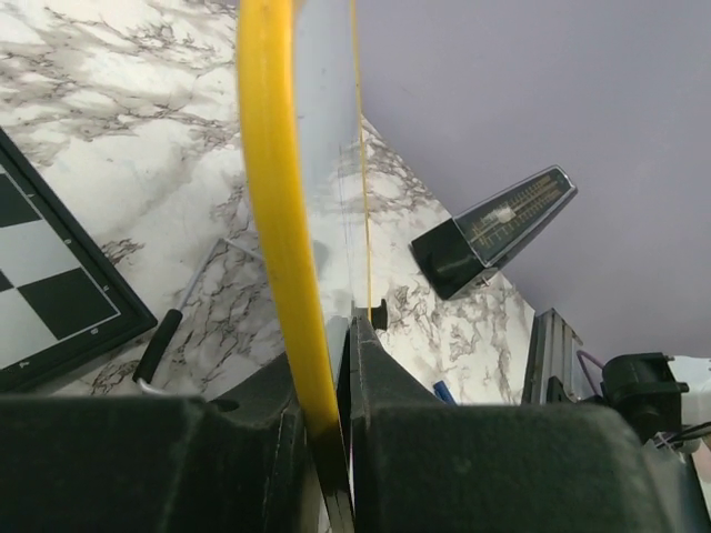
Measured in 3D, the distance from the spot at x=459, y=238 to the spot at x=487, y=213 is 46 millimeters.
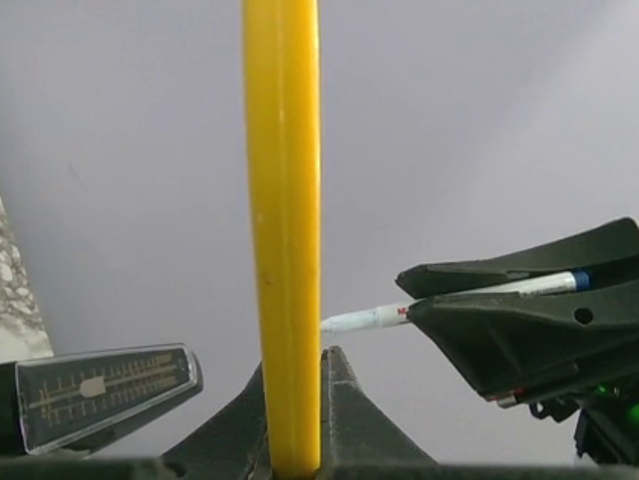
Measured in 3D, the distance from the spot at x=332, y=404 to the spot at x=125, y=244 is 709 millimeters.
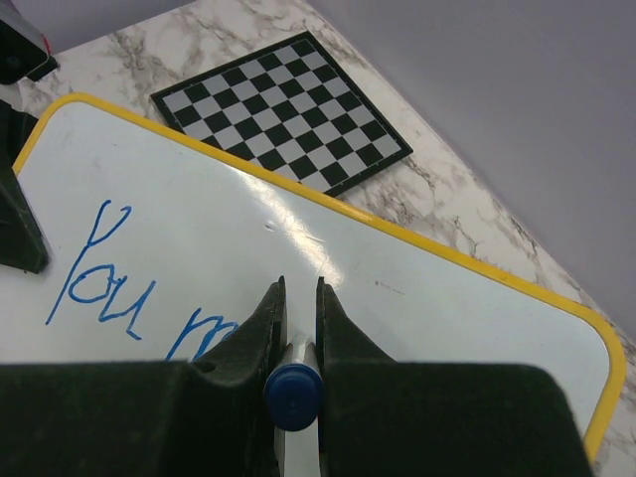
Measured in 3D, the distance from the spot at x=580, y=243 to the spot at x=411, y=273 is 514 millimeters.
